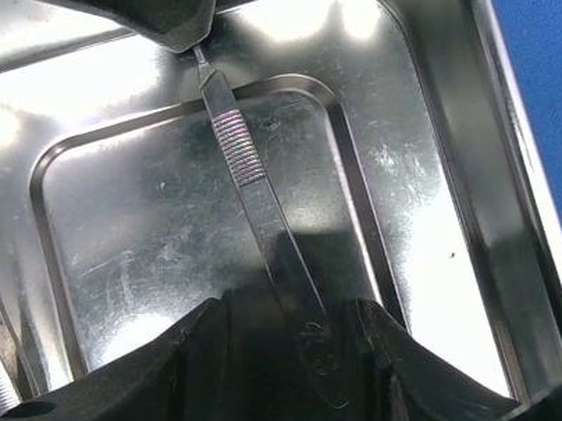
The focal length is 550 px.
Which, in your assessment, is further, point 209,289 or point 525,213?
point 209,289

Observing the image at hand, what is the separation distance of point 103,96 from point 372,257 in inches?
3.56

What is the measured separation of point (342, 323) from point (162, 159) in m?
0.070

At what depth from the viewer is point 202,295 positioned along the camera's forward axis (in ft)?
0.507

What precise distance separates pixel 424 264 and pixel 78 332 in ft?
0.327

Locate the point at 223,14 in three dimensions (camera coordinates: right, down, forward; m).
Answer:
(-0.017, -0.057, 0.164)

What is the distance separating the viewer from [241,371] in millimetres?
151

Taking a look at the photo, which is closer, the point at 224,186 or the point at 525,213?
the point at 525,213

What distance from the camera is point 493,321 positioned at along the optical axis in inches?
5.82

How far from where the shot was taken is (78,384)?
0.086 metres

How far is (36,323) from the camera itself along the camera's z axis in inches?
6.18

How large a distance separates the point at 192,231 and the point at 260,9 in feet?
0.223

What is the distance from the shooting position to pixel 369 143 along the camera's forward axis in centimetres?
15.7

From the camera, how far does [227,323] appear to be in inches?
5.92

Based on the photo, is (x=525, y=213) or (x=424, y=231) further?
(x=424, y=231)

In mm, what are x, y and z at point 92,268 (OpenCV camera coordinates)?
(-53, 17, 158)

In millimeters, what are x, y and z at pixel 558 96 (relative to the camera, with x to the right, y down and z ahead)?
(80, -33, 155)

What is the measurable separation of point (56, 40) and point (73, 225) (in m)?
0.052

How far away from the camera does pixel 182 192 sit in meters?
0.159

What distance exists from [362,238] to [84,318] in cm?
8.2

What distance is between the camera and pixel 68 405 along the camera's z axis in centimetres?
7.5
